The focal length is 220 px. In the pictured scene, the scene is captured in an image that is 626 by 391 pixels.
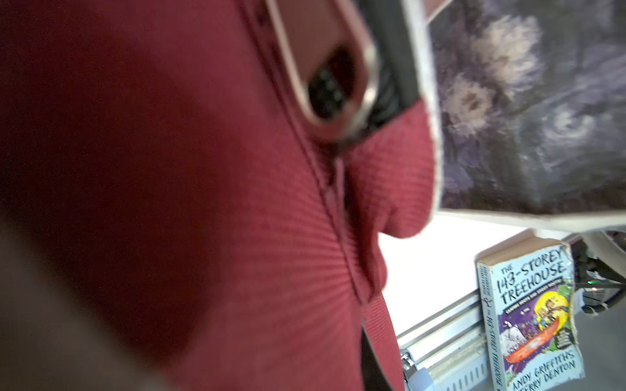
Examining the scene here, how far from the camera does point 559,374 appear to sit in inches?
12.44

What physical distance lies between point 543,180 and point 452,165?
52 mm

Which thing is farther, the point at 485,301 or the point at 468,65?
the point at 485,301

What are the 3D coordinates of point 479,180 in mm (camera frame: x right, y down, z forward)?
(121, -9, 161)

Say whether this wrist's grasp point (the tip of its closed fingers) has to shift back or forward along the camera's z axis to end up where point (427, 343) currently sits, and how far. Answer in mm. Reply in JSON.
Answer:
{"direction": "forward", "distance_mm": 196}

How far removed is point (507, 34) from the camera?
0.354 feet

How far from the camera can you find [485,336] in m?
0.314

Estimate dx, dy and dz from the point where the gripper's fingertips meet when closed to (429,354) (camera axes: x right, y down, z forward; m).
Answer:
(0.155, 0.153, 0.198)

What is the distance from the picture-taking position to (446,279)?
0.292m

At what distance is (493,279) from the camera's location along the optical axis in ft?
0.944

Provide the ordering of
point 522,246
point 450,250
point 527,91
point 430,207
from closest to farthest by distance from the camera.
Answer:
point 430,207 < point 527,91 < point 450,250 < point 522,246

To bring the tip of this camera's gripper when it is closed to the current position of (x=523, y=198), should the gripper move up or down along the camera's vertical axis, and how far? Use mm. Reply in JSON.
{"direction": "up", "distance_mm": 47}

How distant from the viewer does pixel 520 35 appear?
10.5 cm

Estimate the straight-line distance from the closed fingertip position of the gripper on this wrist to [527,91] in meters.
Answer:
0.152

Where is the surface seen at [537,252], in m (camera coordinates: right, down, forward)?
(0.305, 0.077, 0.297)

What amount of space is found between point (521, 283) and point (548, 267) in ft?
0.154

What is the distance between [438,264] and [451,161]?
168mm

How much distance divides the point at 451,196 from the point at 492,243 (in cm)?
19.4

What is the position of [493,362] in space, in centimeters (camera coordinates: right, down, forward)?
(25.3, 22.5, 30.8)

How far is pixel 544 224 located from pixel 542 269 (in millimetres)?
246

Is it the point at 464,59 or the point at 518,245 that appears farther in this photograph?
the point at 518,245

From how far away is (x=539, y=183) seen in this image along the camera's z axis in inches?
5.21

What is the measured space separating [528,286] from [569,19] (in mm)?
335

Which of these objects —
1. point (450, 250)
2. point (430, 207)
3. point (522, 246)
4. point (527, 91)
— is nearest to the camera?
point (430, 207)

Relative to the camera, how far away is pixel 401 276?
0.271 meters

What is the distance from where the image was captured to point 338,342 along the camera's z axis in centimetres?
5.3

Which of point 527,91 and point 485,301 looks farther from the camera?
point 485,301
